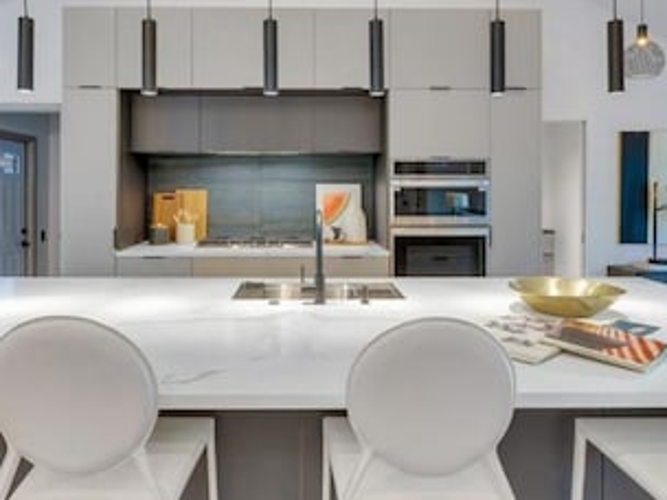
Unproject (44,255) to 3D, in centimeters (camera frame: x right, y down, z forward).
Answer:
(-262, 3, 579)

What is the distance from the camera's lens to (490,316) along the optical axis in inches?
83.5

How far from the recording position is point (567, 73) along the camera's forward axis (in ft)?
14.4

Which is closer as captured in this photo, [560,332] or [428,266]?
[560,332]

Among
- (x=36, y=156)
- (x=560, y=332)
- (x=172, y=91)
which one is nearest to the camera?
(x=560, y=332)

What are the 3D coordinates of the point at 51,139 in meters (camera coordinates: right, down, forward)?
(-2.53, -1.00, 5.62)

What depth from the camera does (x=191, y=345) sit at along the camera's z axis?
1.72 metres

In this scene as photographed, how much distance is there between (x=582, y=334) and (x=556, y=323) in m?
0.24

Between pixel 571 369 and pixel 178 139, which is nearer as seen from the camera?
pixel 571 369

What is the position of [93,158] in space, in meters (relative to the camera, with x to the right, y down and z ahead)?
(-1.53, -0.59, 3.99)

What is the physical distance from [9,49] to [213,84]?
1.47 meters

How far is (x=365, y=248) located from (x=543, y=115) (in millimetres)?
1509

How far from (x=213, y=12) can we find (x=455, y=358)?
11.1 feet

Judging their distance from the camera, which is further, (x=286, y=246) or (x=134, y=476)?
(x=286, y=246)

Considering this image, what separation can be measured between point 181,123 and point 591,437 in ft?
11.1

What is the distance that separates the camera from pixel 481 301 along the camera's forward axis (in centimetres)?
239

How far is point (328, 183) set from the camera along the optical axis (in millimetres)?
4576

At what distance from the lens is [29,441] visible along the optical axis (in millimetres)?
1238

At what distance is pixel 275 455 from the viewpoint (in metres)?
1.72

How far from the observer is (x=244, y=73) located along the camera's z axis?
3.97 meters

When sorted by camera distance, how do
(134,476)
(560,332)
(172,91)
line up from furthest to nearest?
(172,91) → (560,332) → (134,476)

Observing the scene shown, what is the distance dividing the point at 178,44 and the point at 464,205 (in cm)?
208

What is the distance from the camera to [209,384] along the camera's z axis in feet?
4.64
